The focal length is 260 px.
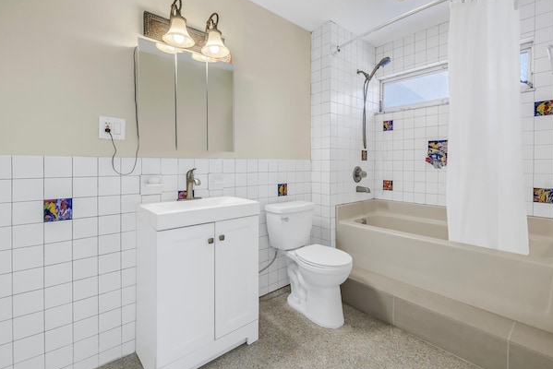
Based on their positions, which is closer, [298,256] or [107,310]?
[107,310]

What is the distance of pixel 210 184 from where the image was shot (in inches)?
73.2

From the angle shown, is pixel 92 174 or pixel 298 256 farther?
pixel 298 256

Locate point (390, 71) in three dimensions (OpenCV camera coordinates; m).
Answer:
(1.21, -1.20, 2.78)

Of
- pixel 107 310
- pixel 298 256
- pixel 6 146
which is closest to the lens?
pixel 6 146

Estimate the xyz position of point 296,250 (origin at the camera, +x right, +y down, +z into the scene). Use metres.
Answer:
(0.15, 0.50, 2.00)

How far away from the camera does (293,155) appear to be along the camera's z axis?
2394 mm

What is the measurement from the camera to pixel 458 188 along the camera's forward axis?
59.1 inches

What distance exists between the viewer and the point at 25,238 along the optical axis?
1.26 m

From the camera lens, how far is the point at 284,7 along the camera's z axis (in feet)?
7.05

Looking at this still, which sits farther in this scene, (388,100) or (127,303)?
(388,100)

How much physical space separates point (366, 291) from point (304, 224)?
67 cm

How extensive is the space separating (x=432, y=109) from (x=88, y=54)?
8.88ft

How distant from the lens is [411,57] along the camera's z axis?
8.61 feet

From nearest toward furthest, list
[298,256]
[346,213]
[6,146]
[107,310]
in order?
[6,146] < [107,310] < [298,256] < [346,213]

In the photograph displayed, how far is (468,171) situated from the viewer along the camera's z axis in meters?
1.45

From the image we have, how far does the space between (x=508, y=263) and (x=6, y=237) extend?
2.58 meters

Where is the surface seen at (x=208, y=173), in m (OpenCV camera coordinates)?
(-0.47, -0.07, 1.85)

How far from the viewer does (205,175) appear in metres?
1.83

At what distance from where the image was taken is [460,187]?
1.49m

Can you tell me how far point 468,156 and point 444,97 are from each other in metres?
1.32

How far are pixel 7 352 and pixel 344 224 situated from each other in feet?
7.22

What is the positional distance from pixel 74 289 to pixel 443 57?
3.26m
